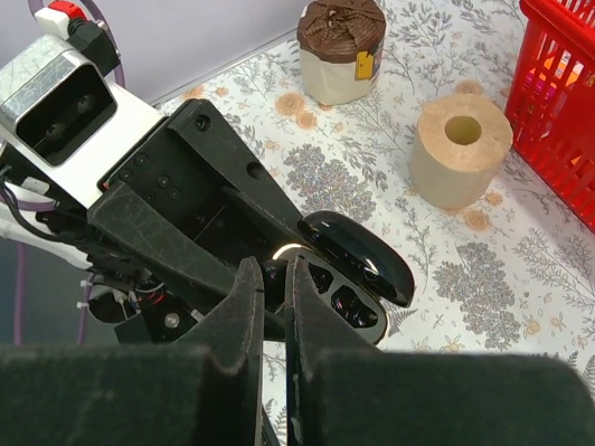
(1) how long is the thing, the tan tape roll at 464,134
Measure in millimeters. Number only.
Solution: 142
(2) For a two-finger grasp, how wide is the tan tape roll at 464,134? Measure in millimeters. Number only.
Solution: 100
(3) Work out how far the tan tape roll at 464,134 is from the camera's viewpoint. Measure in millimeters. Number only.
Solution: 518
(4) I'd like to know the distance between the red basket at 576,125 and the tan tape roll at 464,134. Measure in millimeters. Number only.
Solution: 112
